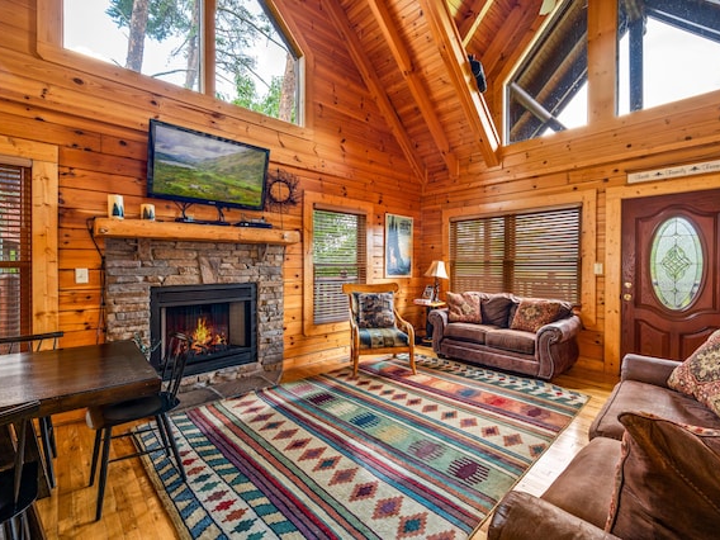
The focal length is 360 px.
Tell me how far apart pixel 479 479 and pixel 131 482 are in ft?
6.62

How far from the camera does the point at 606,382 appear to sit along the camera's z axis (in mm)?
3748

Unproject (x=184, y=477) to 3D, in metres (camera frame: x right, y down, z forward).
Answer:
(-1.01, 1.19, 2.09)

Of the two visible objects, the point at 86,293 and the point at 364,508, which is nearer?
the point at 364,508

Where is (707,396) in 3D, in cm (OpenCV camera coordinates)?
(191, 69, 192)

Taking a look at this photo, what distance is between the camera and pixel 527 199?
15.3ft

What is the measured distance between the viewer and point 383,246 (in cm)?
538

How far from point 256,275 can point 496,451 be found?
2.83 meters

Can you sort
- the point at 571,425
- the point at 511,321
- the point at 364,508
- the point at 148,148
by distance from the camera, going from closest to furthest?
the point at 364,508, the point at 571,425, the point at 148,148, the point at 511,321

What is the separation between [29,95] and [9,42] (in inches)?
15.0

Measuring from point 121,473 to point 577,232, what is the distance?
4.87 meters

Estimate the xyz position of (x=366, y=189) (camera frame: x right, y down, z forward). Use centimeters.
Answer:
(11, -116, 518)

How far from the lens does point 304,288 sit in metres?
4.48

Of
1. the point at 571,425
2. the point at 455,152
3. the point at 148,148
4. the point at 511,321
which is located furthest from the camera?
the point at 455,152

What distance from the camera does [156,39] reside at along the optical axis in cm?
344

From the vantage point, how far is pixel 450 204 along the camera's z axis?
5.59 meters

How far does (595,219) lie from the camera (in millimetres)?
4115

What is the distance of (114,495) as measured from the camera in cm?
198

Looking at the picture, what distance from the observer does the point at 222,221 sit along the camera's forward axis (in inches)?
147

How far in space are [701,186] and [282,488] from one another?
14.7 ft

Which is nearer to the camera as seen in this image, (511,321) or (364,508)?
(364,508)

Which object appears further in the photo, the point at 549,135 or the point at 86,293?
the point at 549,135

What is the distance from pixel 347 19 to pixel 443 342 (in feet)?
14.5
